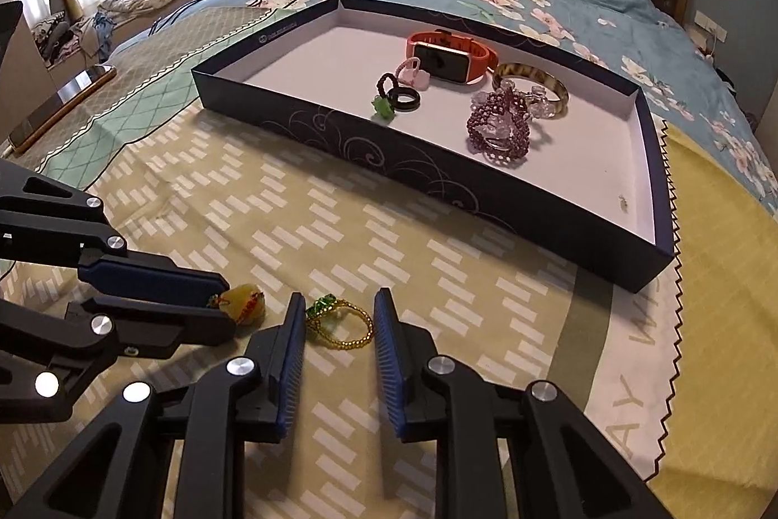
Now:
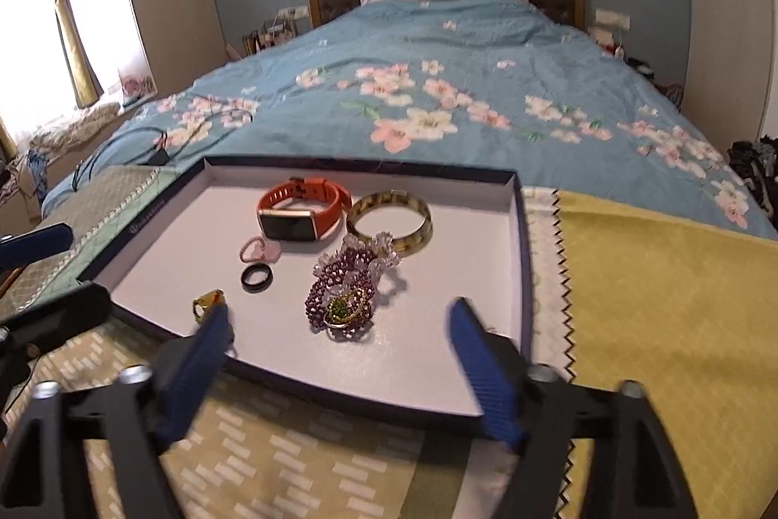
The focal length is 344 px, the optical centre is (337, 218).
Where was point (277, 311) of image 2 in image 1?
[436, 126]
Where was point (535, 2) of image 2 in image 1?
out of view
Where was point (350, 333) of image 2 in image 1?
[506, 161]
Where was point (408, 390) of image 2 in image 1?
hidden
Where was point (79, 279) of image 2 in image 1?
[198, 70]
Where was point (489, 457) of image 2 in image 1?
[626, 307]
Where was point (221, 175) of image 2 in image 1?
[353, 18]
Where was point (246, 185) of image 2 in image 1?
[381, 31]
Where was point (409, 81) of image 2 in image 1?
[518, 4]
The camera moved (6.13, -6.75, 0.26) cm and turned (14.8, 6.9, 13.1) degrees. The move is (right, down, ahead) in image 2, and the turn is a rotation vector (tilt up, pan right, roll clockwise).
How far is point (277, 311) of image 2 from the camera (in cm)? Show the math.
In image 1: (436, 126)
Lens distortion: small
With the camera's turn undone = (436, 126) rotated by (-14.8, -6.9, -13.1) degrees = (378, 203)
Parallax in y = 203 − 311 = -108 px
Pixels from centre = 203 − 218 = -15 px
Depth = (focal length × move down − pixels from centre × move ahead) ÷ parallax = (344 × (-6.75) − (-15) × 0.26) ÷ (-108) = (-2322 − (-3.9)) ÷ (-108) = -2318.1 ÷ (-108) = 21.5 cm
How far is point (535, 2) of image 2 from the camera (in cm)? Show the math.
In image 1: out of view, so can't triangulate
Depth by eye ≈ 141.8 cm
